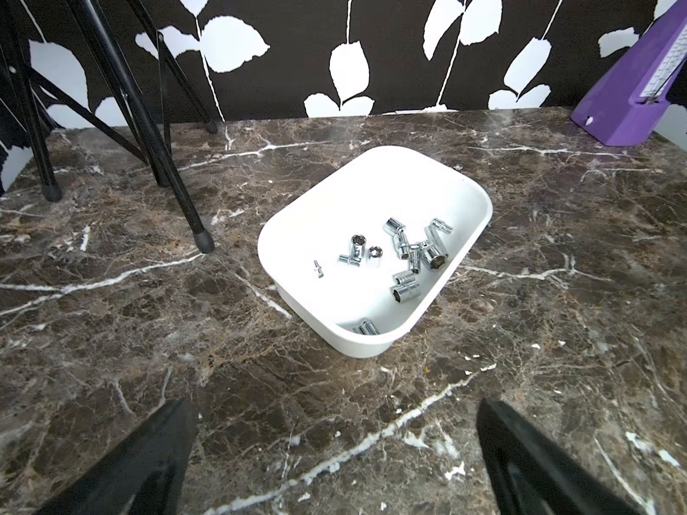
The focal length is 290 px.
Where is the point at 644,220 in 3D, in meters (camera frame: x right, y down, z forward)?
(0.428, -0.050, 0.415)

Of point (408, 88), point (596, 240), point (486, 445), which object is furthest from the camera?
point (408, 88)

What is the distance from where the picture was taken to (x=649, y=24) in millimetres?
549

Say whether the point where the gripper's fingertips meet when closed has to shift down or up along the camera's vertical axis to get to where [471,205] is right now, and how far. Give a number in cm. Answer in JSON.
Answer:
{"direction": "up", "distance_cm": 10.4}

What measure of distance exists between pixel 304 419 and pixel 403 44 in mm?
560

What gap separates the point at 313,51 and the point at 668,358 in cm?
59.6

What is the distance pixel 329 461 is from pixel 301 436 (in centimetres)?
2.8

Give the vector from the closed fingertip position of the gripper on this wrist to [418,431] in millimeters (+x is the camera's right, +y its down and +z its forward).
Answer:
(63, 86, 147)

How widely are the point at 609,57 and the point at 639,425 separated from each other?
67.4 centimetres

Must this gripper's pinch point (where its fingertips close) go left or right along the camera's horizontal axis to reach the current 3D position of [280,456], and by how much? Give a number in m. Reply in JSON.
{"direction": "left", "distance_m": 0.048}

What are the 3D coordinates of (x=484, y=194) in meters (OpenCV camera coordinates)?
(0.156, -0.066, 0.321)

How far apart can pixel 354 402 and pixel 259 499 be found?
9.4cm

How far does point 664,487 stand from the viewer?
23.1cm

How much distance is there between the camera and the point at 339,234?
0.36 metres

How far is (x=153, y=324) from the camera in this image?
0.28 m

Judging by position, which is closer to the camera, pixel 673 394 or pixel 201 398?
pixel 201 398

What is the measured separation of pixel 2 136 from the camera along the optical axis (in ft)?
1.36

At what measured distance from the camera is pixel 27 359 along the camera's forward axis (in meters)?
0.26

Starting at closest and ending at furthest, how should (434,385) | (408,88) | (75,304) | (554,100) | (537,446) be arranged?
(537,446) < (434,385) < (75,304) < (408,88) < (554,100)

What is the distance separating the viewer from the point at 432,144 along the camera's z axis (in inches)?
19.78

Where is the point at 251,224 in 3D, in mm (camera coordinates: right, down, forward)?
(-118, -40, 370)

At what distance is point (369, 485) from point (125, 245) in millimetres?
348

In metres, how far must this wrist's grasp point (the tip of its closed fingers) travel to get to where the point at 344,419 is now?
0.17

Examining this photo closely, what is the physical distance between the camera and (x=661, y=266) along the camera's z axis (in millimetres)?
364

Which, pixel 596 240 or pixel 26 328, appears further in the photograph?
pixel 596 240

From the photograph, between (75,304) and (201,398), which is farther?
(75,304)

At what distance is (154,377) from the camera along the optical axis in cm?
25.6
